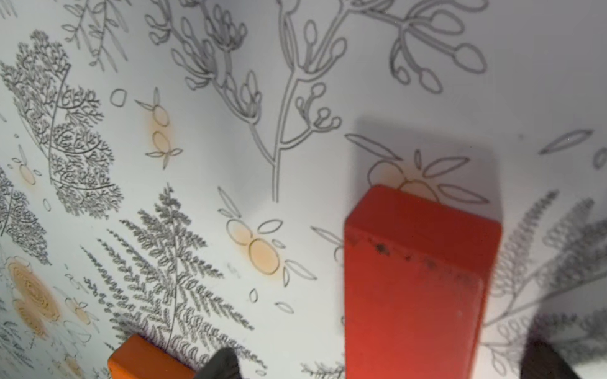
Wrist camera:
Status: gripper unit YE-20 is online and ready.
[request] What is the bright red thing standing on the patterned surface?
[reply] It is a rectangular block.
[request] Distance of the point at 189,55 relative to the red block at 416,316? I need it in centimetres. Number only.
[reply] 7.8
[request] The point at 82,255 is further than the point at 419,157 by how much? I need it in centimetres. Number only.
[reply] 12.1
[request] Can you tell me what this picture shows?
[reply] It shows a red block and part of an orange one on a white surface printed with grey plant drawings and orange spots, with blurry dark shapes at the bottom edge.
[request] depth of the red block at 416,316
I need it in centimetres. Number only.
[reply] 8.5
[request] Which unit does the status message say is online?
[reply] The status message says unit YE-20 is online.
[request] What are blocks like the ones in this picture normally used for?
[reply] They are normally used for stacking and building things, often as toys.
